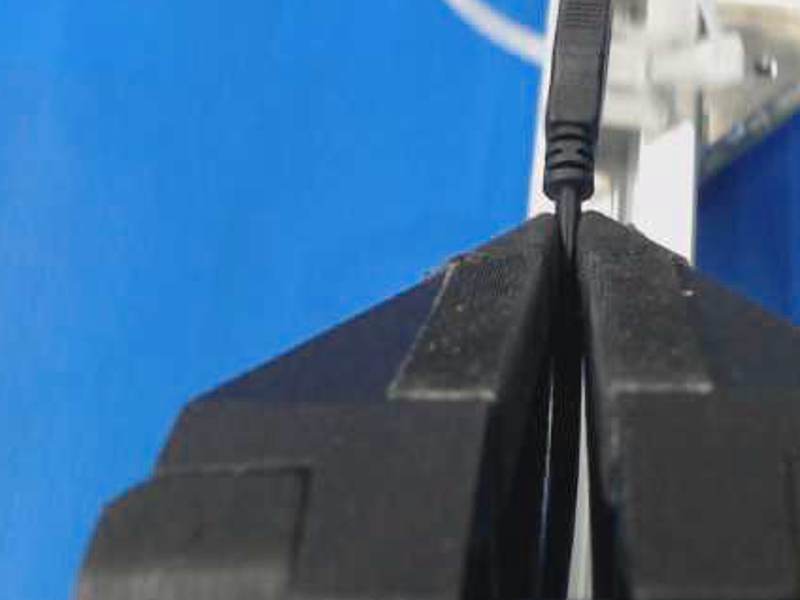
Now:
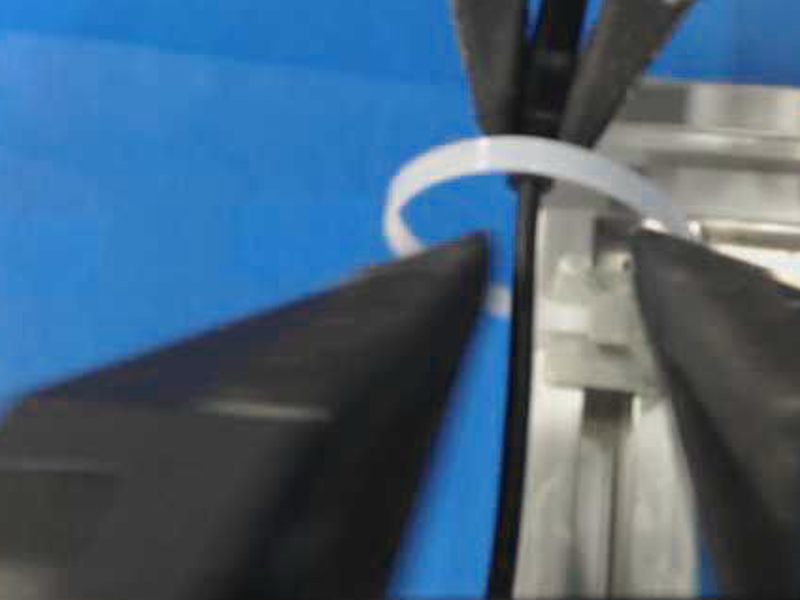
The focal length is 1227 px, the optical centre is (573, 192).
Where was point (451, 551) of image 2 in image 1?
hidden
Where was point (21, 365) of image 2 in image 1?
[85, 122]
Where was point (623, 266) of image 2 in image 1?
[633, 26]
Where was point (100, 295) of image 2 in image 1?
[156, 66]
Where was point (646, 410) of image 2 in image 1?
[650, 144]
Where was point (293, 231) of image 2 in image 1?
[331, 17]
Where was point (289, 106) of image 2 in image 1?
out of view
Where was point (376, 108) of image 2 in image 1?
out of view
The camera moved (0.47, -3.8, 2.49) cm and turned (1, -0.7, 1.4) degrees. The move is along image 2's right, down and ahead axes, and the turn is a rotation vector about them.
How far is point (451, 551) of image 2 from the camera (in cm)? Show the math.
Match in image 1: hidden, so can't triangulate
Depth ≈ 20.4 cm
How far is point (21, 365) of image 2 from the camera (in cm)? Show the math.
Match in image 1: (85, 122)
Lens distortion: small
Corrected for the turn = (85, 122) rotated by (-1, 0.7, -1.4) degrees = (101, 155)
Parallax in y = 155 - 365 = -210 px
Pixels from centre = 155 - 192 = -37 px
Depth = (focal length · move down - pixels from centre · move ahead) / parallax = (1227 · (-3.8) - (-37) · 2.49) / (-210) = (-4662.6 - (-92.13)) / (-210) = -4570.47 / (-210) = 21.8 cm
